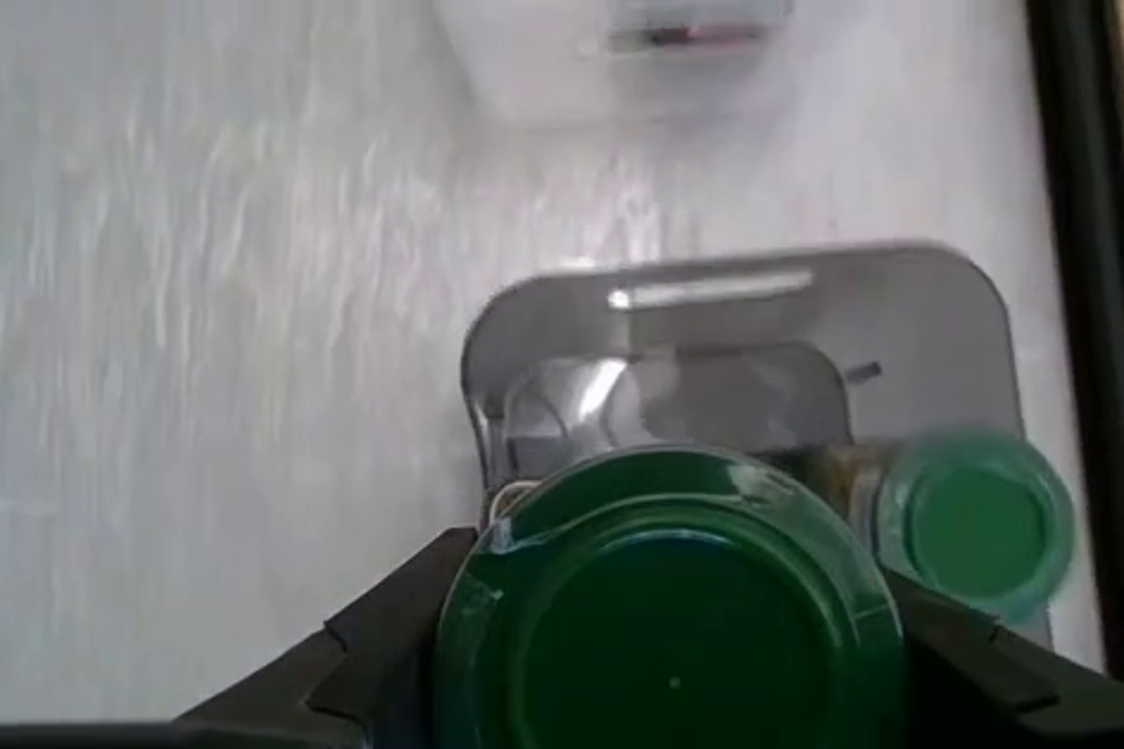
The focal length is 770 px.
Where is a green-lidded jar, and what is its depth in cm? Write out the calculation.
Location: (671, 666)
Endpoints: (436, 651), (901, 651)
Apparent size = 901 - 436 = 465 px
Actual size ~ 4.4 cm
Distance from the camera = focal length * actual size / apparent size = 770 * 4.4 / 465 = 7.3 cm
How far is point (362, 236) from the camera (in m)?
0.272
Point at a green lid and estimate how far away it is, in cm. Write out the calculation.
Location: (970, 510)
Endpoints: (887, 472), (1070, 556)
Apparent size = sqrt((1070 - 887)**2 + (556 - 472)**2) = 201 px
Actual size ~ 4.3 cm
Distance from the camera = focal length * actual size / apparent size = 770 * 4.3 / 201 = 16.5 cm
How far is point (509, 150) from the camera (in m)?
0.278
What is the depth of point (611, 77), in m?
0.283
